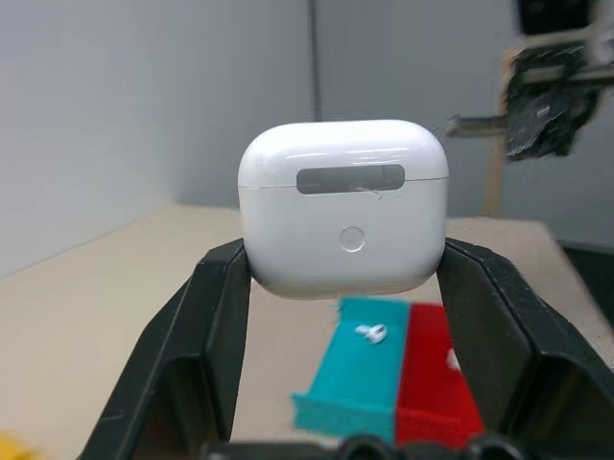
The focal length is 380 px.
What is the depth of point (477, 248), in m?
0.089
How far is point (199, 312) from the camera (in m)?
0.067
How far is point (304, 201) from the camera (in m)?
0.087
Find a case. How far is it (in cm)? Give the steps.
Pixel: (344, 205)
Edge pixels: (241, 214), (446, 204)
Size in the image = √((446 - 241)² + (214 - 204)²) = 205 px
True size ≈ 4.9 cm
Distance from the camera = focal length · true size / size in the image = 380 · 4.9 / 205 = 9.1 cm
